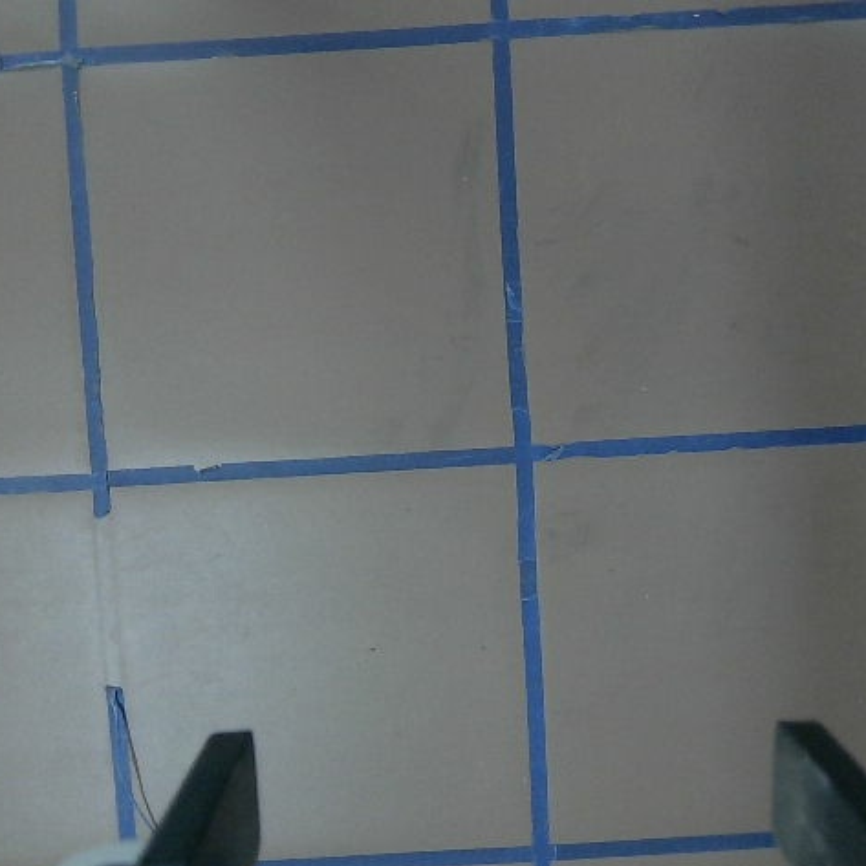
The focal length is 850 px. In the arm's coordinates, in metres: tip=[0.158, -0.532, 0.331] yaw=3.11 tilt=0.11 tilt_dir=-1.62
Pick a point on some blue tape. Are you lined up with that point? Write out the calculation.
Blue tape: at (116, 700)
Spot straight below the gripper: (469, 540)
Error right in the image ≈ -0.211 m
Error up in the image ≈ -0.090 m
Image right, in the arm's axes = (cos(yaw), sin(yaw)) = (cos(3.11), sin(3.11)) = (-1.000, 0.032)
Image up, in the arm's axes = (-sin(yaw), cos(yaw)) = (-0.032, -1.000)
Move = error right × image right + error up × image up = -0.211 × (-1.000, 0.032) + (-0.090) × (-0.032, -1.000) = (0.214, 0.083) m
Target = tip + move = (0.158, -0.532) + (0.214, 0.083) = (0.372, -0.449) m
Distance to move = √(0.214² + 0.083²) = 0.230 m
Lined up (within 0.02 m)? 0.230 ≥ 0.02, so no
